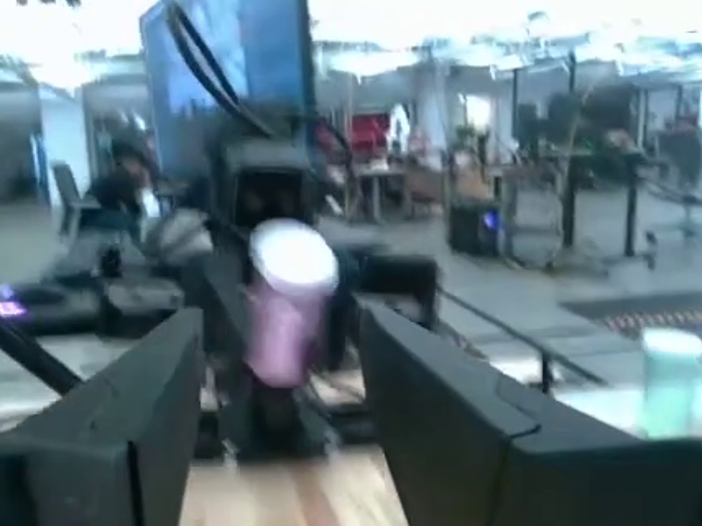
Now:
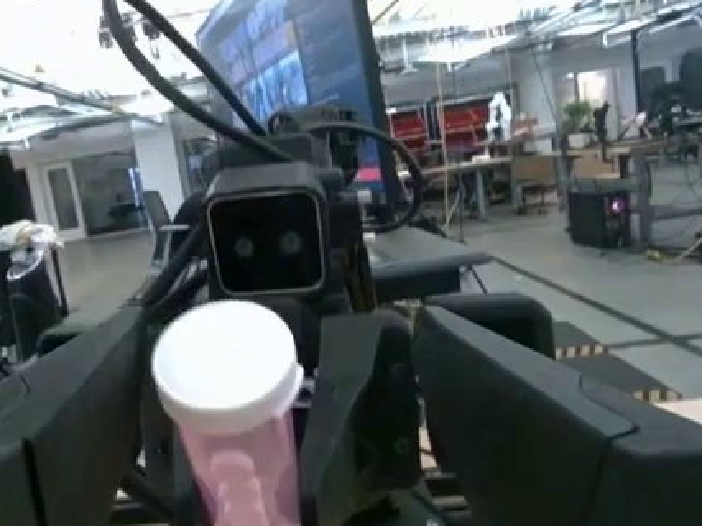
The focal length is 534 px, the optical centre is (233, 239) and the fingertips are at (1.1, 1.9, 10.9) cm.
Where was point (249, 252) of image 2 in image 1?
[258, 208]
